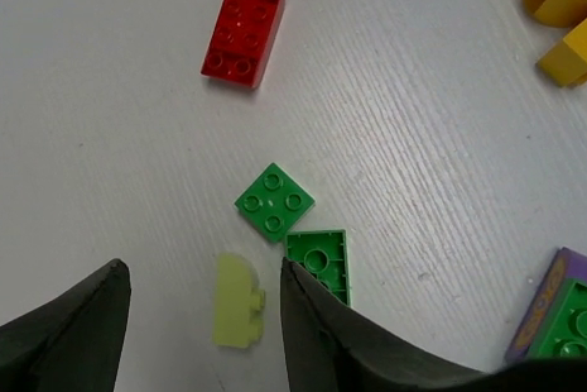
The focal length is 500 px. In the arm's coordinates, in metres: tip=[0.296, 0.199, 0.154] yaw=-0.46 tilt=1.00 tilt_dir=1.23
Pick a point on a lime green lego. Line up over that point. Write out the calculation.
Lime green lego: at (240, 299)
Going straight down, the gripper lands at: (254, 271)
Offset right in the picture ~ -0.006 m
Offset up in the picture ~ -0.014 m
Picture right, in the arm's axes = (cos(yaw), sin(yaw)) = (cos(-0.46), sin(-0.46)) = (0.896, -0.444)
Picture up, in the arm's axes = (-sin(yaw), cos(yaw)) = (0.444, 0.896)
Move = offset right * picture right + offset up * picture up = -0.006 * (0.896, -0.444) + (-0.014) * (0.444, 0.896) = (-0.012, -0.010) m
Target = tip + move = (0.296, 0.199) + (-0.012, -0.010) = (0.284, 0.189) m
Length of the move = sqrt((-0.012)**2 + (-0.010)**2) = 0.016 m
Lined up before the move (within 0.02 m)? 0.016 < 0.02, so yes
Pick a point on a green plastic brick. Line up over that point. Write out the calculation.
Green plastic brick: at (273, 204)
Going straight down, the gripper lands at: (254, 271)
Offset right in the picture ~ 0.010 m
Offset up in the picture ~ 0.035 m
Picture right, in the arm's axes = (cos(yaw), sin(yaw)) = (cos(-0.46), sin(-0.46)) = (0.896, -0.444)
Picture up, in the arm's axes = (-sin(yaw), cos(yaw)) = (0.444, 0.896)
Move = offset right * picture right + offset up * picture up = 0.010 * (0.896, -0.444) + 0.035 * (0.444, 0.896) = (0.025, 0.027) m
Target = tip + move = (0.296, 0.199) + (0.025, 0.027) = (0.321, 0.226) m
Length of the move = sqrt(0.025**2 + 0.027**2) = 0.037 m
Lined up before the move (within 0.02 m)? 0.037 >= 0.02, so no
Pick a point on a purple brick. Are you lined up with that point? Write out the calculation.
Purple brick: at (571, 266)
Going straight down, the gripper lands at: (254, 271)
Offset right in the picture ~ 0.154 m
Offset up in the picture ~ 0.003 m
Picture right, in the arm's axes = (cos(yaw), sin(yaw)) = (cos(-0.46), sin(-0.46)) = (0.896, -0.444)
Picture up, in the arm's axes = (-sin(yaw), cos(yaw)) = (0.444, 0.896)
Move = offset right * picture right + offset up * picture up = 0.154 * (0.896, -0.444) + 0.003 * (0.444, 0.896) = (0.139, -0.066) m
Target = tip + move = (0.296, 0.199) + (0.139, -0.066) = (0.435, 0.133) m
Length of the move = sqrt(0.139**2 + (-0.066)**2) = 0.154 m
Lined up (within 0.02 m)? 0.154 >= 0.02, so no
